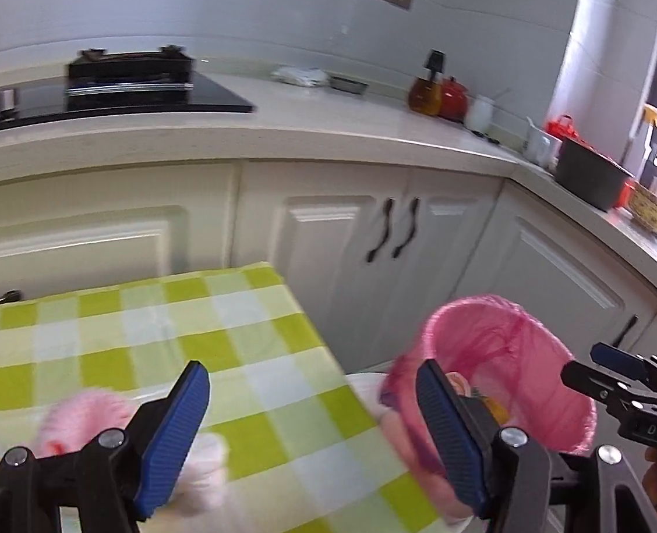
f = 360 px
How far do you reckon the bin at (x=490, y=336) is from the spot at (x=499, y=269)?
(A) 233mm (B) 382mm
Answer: B
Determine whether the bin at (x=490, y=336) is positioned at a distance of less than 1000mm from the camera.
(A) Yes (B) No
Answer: A
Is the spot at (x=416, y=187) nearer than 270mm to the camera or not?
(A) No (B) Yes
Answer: A
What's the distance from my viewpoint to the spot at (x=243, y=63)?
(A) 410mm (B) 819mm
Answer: B
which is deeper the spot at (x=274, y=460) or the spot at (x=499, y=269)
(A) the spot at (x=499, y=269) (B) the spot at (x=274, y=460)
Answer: A
